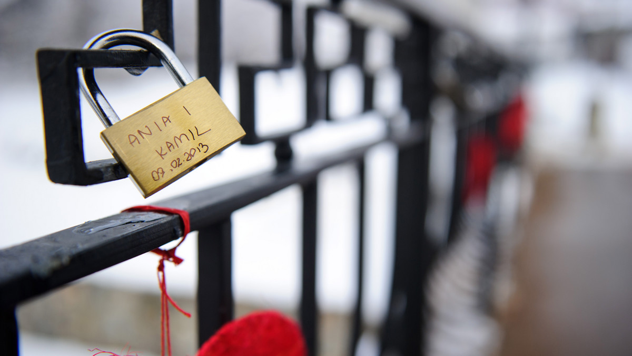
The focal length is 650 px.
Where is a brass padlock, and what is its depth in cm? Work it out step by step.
Pixel: (163, 120)
Endpoints: (89, 41), (201, 163)
Size in the image = √((201 − 89)² + (163 − 41)²) = 166 px
True size ≈ 6.4 cm
Depth = focal length × true size / size in the image = 650 × 6.4 / 166 = 25.1 cm
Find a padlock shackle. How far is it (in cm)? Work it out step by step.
Pixel: (127, 40)
Endpoints: (81, 90), (167, 46)
Size in the image = √((167 − 81)² + (90 − 46)²) = 97 px
True size ≈ 3.9 cm
Depth = focal length × true size / size in the image = 650 × 3.9 / 97 = 26.1 cm
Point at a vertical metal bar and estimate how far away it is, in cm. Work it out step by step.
Pixel: (215, 278)
Endpoints: (209, 336), (217, 223)
Size in the image = √((217 − 209)² + (336 − 223)²) = 113 px
True size ≈ 6.3 cm
Depth = focal length × true size / size in the image = 650 × 6.3 / 113 = 36.2 cm
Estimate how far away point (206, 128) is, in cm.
26.2
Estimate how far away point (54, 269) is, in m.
0.232
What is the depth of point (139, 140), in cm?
24.3
